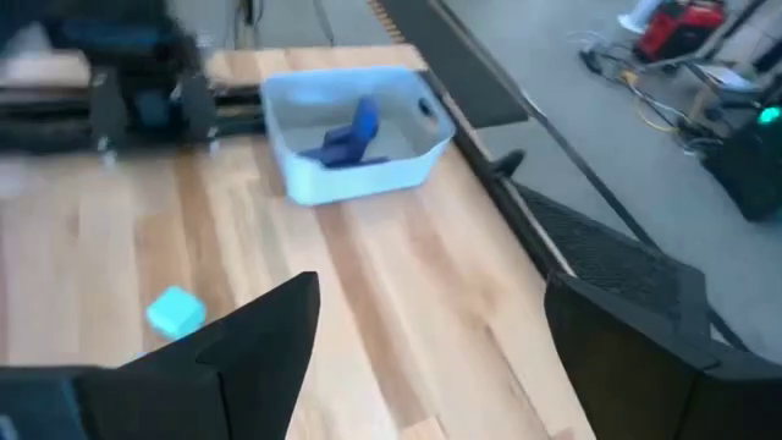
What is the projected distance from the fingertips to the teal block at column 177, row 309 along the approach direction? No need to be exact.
18 cm or so.
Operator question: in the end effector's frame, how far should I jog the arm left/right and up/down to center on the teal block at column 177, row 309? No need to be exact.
Go 19 cm to the left and 12 cm down.
